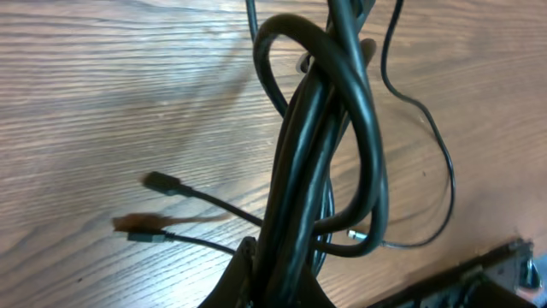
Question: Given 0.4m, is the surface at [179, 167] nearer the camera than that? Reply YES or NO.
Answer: YES

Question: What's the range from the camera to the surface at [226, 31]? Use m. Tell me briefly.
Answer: I'd estimate 0.234m.

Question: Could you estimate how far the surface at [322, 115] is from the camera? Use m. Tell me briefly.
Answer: Approximately 0.055m.

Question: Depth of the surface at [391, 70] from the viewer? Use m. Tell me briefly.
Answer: About 0.303m.

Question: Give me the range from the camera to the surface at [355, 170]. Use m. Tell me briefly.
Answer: About 0.310m.

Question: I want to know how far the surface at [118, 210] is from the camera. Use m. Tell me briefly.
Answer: Looks like 0.228m.

